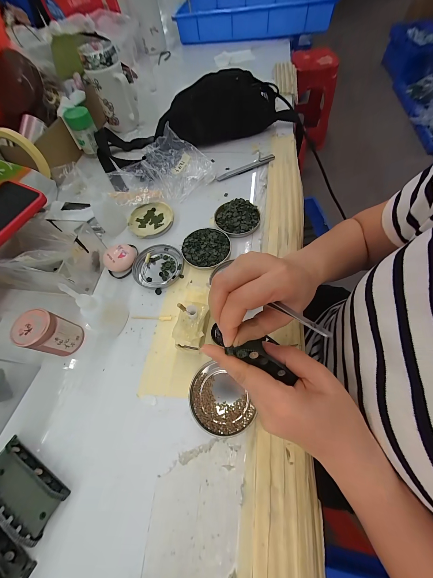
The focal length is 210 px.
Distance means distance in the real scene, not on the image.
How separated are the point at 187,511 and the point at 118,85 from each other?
2.374 ft

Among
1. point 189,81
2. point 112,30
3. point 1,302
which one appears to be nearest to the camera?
point 1,302

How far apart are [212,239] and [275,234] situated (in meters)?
0.105

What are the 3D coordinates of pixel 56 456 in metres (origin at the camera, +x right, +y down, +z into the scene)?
(-0.183, 0.191, 0.241)

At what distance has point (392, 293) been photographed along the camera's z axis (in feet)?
0.649

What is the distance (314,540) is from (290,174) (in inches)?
20.21

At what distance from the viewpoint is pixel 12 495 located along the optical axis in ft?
0.705

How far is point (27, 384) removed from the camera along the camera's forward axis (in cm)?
27.4

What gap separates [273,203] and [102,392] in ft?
1.283

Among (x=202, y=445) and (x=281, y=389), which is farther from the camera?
(x=202, y=445)

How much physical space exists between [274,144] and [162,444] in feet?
1.878

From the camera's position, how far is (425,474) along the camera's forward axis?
0.145 m

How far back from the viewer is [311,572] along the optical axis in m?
0.184

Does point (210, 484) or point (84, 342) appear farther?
point (84, 342)

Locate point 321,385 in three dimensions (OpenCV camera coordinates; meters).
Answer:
(0.089, 0.082, 0.180)

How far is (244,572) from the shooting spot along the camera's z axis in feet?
0.610

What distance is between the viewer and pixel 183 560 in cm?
19.3

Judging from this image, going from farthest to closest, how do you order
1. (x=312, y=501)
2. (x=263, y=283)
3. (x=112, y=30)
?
(x=112, y=30), (x=312, y=501), (x=263, y=283)

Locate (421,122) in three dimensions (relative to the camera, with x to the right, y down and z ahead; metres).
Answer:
(1.564, -1.263, 1.608)

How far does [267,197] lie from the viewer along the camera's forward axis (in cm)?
38.7

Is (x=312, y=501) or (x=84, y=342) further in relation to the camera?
(x=84, y=342)

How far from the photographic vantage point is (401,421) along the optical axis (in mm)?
159
